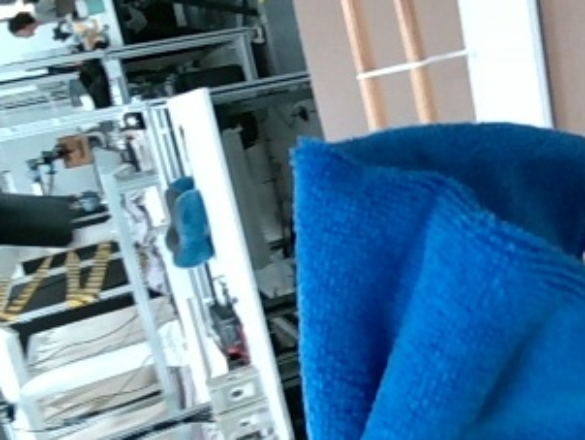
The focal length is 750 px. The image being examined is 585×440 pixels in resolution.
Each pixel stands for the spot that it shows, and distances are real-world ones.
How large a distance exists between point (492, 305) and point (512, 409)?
25 mm

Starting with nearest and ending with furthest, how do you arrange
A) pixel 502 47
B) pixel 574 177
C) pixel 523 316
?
pixel 523 316 → pixel 574 177 → pixel 502 47

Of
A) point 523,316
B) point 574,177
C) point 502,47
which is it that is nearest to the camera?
point 523,316

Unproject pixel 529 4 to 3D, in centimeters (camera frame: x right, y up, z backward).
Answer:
(19.5, 17.7, -60.5)

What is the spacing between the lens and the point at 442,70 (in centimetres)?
78.1

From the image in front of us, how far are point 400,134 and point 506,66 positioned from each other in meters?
0.53

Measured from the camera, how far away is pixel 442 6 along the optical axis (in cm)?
75.1

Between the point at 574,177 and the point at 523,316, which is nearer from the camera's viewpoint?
the point at 523,316

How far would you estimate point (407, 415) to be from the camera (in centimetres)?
13.7

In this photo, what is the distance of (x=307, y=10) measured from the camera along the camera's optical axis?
3.836ft

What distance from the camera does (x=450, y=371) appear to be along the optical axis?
5.32 inches

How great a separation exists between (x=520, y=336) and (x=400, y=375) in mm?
24

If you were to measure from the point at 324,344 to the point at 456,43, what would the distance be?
2.125ft

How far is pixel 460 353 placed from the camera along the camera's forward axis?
13.5cm

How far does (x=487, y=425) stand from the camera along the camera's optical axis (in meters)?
0.14

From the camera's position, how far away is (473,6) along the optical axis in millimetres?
687

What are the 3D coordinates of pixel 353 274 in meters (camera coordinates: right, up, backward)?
(0.012, -0.011, -0.145)

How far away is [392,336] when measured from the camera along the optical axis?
145 millimetres

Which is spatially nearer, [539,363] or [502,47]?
[539,363]

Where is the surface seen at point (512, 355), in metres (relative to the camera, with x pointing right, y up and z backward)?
(0.041, -0.026, -0.136)

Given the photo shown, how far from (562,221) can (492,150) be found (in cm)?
2.5

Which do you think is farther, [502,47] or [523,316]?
[502,47]
